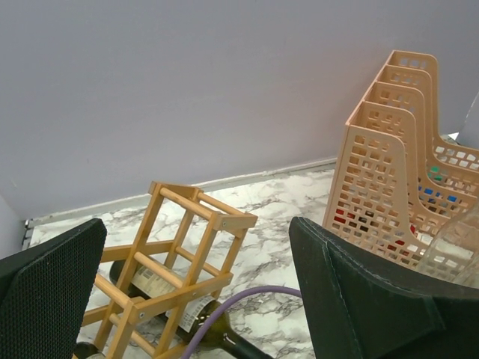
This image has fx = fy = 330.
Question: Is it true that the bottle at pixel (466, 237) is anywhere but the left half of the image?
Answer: yes

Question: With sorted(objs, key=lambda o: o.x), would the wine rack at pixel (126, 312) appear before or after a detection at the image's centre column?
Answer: before

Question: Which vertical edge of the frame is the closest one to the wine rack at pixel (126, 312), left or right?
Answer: left

